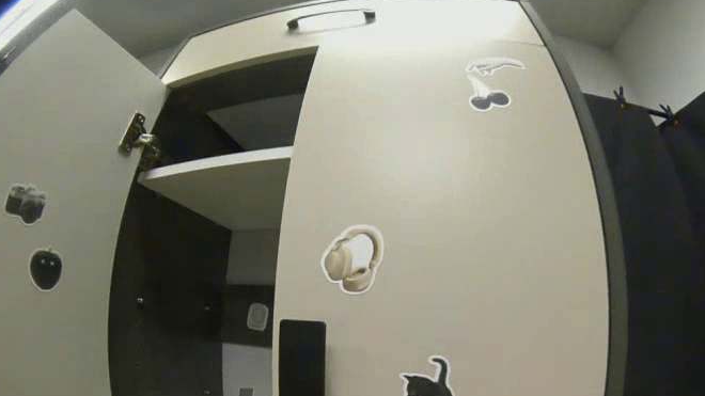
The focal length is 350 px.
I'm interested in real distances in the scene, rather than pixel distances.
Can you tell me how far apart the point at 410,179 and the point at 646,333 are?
2.333 ft

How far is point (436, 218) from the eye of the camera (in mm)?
242

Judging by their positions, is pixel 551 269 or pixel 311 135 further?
pixel 311 135

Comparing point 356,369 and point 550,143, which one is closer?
point 356,369

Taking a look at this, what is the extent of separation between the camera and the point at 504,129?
0.27 meters

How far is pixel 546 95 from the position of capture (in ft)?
0.91

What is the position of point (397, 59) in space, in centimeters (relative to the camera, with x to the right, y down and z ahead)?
(4.3, -17.1, 33.6)

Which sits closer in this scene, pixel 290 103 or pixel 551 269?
pixel 551 269

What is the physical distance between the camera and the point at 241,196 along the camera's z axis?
46.4 cm

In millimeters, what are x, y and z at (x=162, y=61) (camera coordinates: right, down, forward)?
(-323, -289, 481)

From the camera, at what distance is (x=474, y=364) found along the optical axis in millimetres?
188

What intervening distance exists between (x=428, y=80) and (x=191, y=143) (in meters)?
0.38

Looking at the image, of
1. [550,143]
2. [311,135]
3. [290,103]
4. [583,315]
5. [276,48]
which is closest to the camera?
[583,315]

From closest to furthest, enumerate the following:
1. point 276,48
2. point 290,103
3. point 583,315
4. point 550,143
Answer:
point 583,315 → point 550,143 → point 276,48 → point 290,103

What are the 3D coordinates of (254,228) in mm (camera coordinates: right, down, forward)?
(-185, 60, 627)

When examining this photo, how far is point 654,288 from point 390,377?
0.74m

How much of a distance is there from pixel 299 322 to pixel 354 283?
0.05 metres

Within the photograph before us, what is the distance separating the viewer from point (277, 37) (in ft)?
1.37

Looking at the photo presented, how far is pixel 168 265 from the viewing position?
449 millimetres

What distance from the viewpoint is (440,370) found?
0.628ft

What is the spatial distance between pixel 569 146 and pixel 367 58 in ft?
0.74

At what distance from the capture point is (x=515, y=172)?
0.24 meters

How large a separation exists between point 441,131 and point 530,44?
0.639 ft
